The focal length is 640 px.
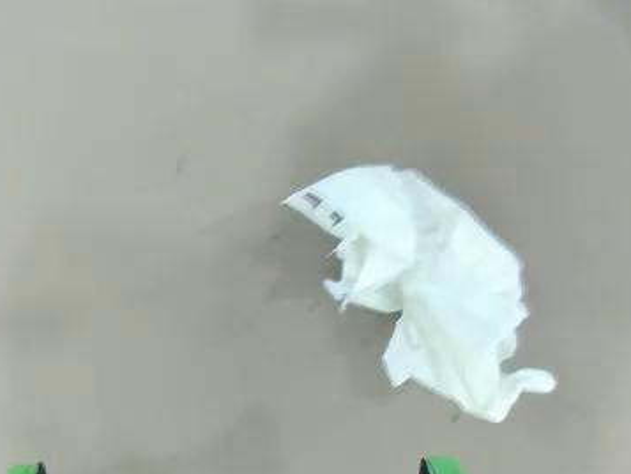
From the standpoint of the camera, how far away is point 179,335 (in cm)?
21.3

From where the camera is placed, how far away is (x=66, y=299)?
0.700ft

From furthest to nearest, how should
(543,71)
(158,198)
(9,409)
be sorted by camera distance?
(9,409), (158,198), (543,71)

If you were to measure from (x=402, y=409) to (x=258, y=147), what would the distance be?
0.099 m

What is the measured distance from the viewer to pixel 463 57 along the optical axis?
178 millimetres

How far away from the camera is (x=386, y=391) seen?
0.692 feet

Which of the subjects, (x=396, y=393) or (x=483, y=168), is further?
(x=396, y=393)

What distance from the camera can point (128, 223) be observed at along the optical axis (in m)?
0.203

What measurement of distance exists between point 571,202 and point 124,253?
0.470ft

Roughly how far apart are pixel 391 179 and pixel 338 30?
49 millimetres

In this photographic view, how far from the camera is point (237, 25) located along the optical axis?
0.597 feet

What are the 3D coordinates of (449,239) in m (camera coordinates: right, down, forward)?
(0.037, 0.000, 0.178)

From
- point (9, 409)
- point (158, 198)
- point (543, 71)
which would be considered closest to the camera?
point (543, 71)

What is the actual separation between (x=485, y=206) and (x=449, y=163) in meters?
0.017

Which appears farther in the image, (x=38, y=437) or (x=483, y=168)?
(x=38, y=437)

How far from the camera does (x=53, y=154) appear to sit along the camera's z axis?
19.8 cm

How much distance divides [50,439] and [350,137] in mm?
166

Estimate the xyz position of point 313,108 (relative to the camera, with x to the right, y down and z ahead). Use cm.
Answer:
(0.0, -3.8, 18.7)

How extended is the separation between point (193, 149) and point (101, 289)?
2.33 inches

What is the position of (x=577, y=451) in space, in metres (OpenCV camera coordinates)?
(0.096, 0.075, 0.211)

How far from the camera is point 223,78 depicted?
0.613 ft

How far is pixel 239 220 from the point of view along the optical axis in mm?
199

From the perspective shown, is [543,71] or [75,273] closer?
[543,71]
